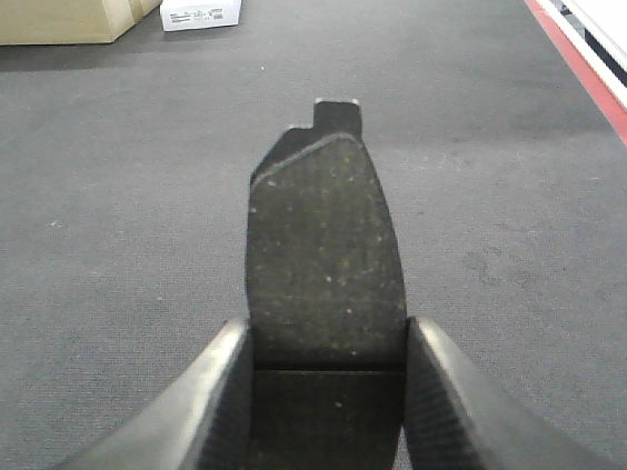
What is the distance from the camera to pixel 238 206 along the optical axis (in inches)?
22.45

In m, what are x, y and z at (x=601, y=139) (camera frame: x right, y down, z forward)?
(0.324, -0.108, 0.611)

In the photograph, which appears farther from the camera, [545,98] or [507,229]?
[545,98]

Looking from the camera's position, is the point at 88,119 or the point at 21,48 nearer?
the point at 88,119

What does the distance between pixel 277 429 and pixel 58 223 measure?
1.711ft

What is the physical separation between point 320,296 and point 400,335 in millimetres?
19

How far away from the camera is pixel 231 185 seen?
605mm

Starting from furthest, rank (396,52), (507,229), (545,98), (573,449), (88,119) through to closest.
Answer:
1. (396,52)
2. (88,119)
3. (545,98)
4. (507,229)
5. (573,449)

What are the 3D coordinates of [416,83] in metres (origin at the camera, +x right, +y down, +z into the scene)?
(0.145, -0.214, 0.770)

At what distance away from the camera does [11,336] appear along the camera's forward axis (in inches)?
17.98

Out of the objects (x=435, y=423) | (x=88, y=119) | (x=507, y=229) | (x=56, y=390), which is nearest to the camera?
(x=435, y=423)

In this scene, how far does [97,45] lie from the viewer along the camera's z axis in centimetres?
100.7

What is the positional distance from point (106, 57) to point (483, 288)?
788mm

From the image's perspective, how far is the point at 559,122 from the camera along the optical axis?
649 millimetres

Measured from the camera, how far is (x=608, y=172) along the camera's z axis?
0.561 meters

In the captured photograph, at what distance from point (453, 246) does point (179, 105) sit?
469 millimetres

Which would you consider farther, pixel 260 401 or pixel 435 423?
pixel 260 401

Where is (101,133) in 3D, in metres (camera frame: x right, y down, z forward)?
(-0.275, -0.132, 0.725)

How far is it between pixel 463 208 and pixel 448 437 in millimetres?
470

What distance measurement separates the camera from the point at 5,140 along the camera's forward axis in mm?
734

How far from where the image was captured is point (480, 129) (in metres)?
0.654

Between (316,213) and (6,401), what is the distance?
38.5 cm

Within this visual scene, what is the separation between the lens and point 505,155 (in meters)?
0.605
